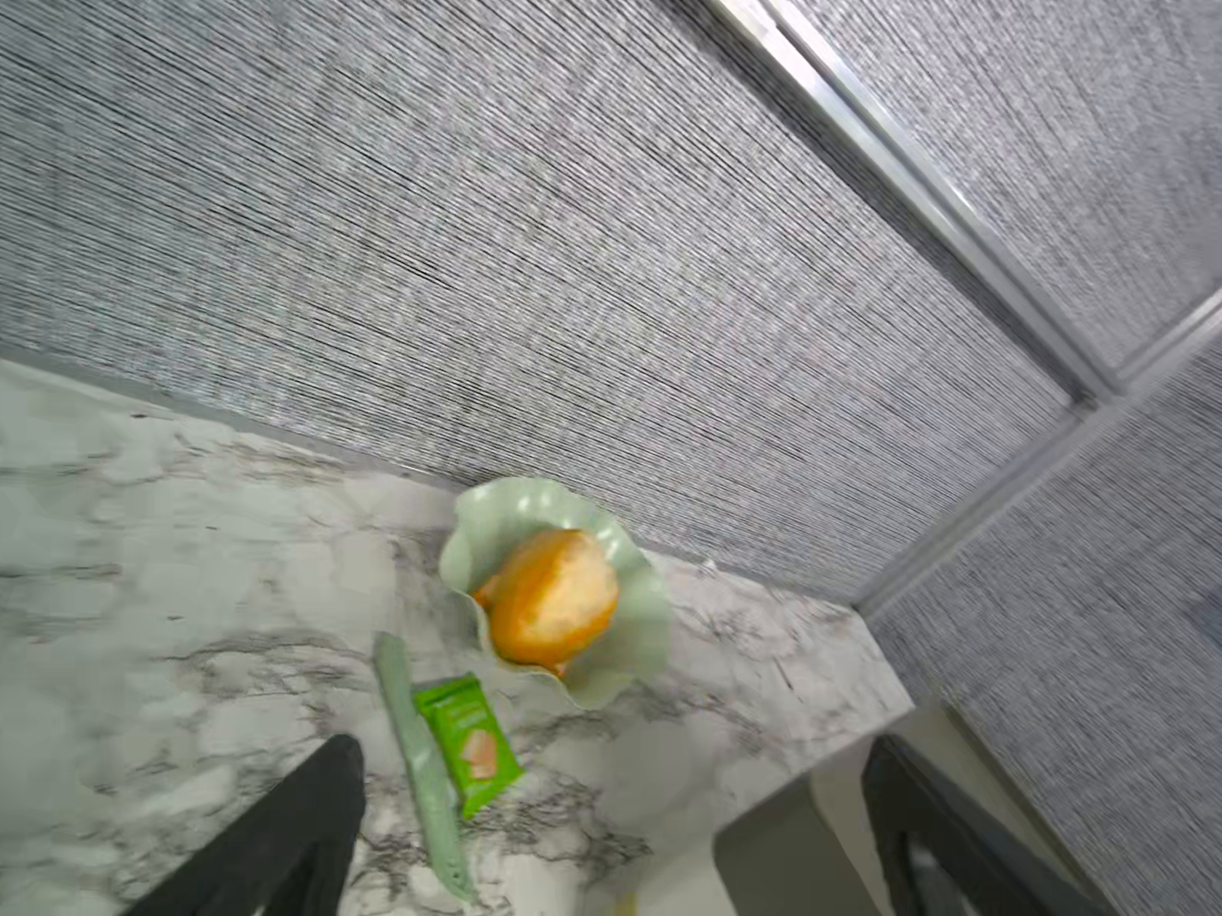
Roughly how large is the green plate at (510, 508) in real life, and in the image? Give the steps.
Actual span ≈ 20.9 cm
Opposite edges: (491, 481), (619, 691)
Span in the image = √((619 - 491)² + (691 - 481)²) = 246 px
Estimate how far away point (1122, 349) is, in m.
0.70
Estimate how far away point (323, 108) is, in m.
0.37
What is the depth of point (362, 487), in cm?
47.2
